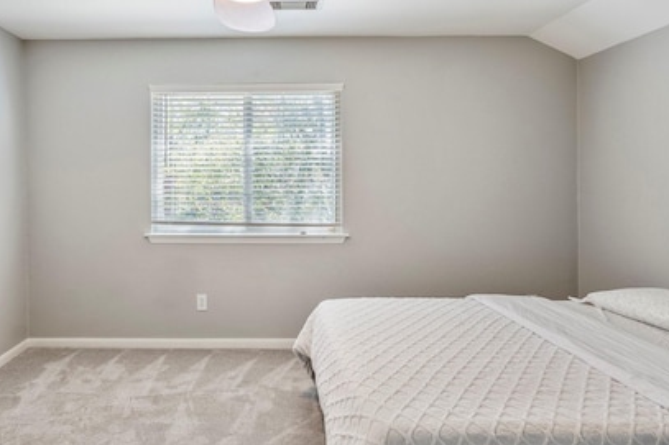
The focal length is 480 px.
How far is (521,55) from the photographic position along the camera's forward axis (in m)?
3.81

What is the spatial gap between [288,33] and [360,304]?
2044 millimetres

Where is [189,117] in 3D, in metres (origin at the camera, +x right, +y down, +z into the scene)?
(-1.13, -0.82, 3.57)

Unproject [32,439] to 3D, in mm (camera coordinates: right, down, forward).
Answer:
(-1533, 1093, 2342)

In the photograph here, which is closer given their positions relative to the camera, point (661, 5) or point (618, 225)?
point (661, 5)

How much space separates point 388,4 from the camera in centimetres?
299

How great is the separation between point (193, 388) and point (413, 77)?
8.92ft

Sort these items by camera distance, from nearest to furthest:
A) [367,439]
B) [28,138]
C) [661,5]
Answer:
[367,439] < [661,5] < [28,138]

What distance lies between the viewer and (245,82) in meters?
3.58

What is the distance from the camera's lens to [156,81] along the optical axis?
11.5 ft

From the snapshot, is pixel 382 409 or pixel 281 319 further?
pixel 281 319

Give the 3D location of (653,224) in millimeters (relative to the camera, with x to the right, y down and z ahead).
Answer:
(1929, -11, 3274)

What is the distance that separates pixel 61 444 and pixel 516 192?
3.42m

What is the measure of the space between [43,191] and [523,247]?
12.3ft

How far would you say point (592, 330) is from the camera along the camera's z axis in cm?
247

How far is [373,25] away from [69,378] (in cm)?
318

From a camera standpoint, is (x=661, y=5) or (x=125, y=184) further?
(x=125, y=184)

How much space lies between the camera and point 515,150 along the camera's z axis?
3866 mm

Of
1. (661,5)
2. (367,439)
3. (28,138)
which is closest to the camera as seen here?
(367,439)

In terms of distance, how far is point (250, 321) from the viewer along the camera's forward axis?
3.76m

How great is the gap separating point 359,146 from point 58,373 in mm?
2670

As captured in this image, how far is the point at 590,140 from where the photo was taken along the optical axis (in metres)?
3.78

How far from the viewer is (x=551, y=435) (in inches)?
61.5
